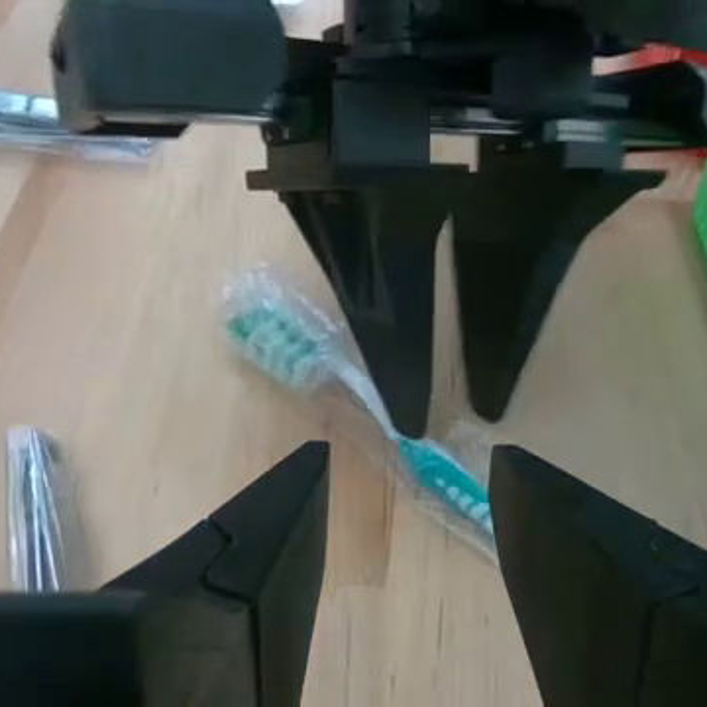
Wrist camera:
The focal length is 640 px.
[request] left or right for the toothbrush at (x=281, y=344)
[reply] Left
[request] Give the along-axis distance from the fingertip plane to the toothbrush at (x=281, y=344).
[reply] 8.8 centimeters
